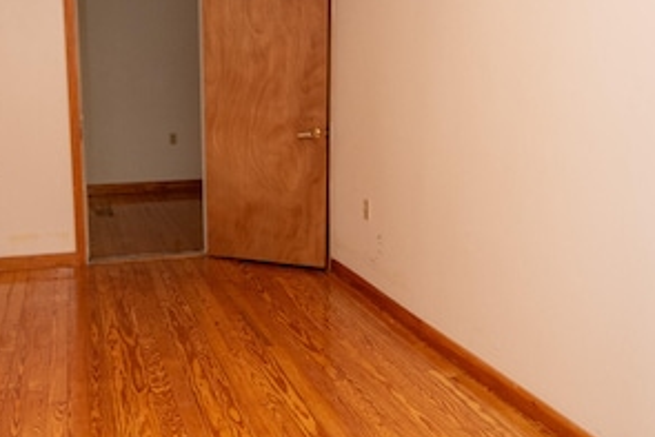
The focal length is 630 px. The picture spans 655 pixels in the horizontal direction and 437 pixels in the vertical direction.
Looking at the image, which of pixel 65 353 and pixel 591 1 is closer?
pixel 591 1

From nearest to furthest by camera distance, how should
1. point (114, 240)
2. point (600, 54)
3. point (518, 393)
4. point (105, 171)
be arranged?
point (600, 54) → point (518, 393) → point (114, 240) → point (105, 171)

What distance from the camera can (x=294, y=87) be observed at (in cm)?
362

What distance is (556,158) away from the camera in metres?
2.12

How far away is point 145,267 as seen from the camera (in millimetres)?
3737

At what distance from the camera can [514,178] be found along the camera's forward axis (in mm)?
2302

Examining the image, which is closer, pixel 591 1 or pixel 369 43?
pixel 591 1

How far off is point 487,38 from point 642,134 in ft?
2.35

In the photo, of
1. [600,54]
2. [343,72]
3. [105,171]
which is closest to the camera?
[600,54]

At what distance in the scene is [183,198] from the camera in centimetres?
561

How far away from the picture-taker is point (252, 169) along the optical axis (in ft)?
12.3

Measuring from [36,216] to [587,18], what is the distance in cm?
302

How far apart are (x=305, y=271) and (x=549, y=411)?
1781mm

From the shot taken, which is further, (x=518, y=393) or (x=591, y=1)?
(x=518, y=393)

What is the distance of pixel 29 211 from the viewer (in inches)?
139

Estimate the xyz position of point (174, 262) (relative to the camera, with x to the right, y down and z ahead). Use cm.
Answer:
(-96, 27, 385)

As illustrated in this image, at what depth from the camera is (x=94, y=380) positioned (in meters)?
2.39

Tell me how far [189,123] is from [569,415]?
14.6 ft

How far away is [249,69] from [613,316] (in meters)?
2.34

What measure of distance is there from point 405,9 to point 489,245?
3.64ft

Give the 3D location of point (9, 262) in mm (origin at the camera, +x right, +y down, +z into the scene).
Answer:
(-1895, 266, 3556)

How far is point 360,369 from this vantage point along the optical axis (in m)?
2.63

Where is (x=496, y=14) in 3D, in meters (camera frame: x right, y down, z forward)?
(0.58, -0.73, 2.29)
